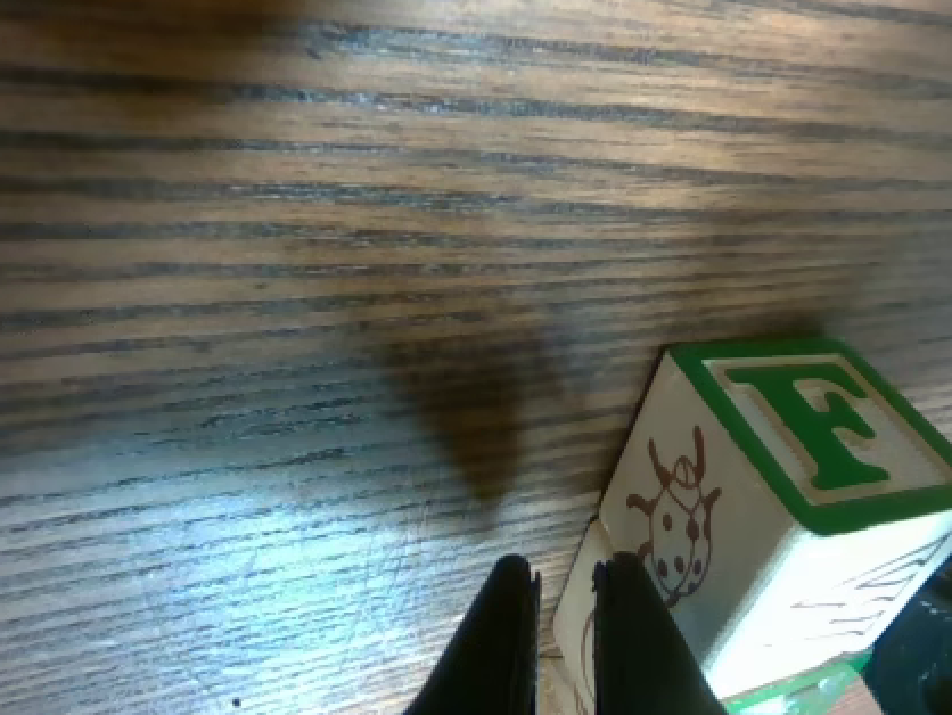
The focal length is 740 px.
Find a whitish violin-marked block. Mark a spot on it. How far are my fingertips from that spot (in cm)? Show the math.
Where the fingertips would meet: at (549, 593), depth ≈ 9.5 cm
Whitish violin-marked block: at (793, 502), depth ≈ 7.4 cm
Ahead = object depth - fingertip depth = 7.4 - 9.5 = -2.1 cm
Right of the fingertips ≈ 2.5 cm
Down from the fingertips ≈ -1.7 cm
Distance = sqrt(ahead^2 + right^2 + down^2) = sqrt((-2.1)^2 + 2.5^2 + (-1.7)^2) = 3.7 cm
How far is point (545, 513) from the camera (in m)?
0.102
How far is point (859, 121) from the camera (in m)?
0.080
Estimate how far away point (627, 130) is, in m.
0.069
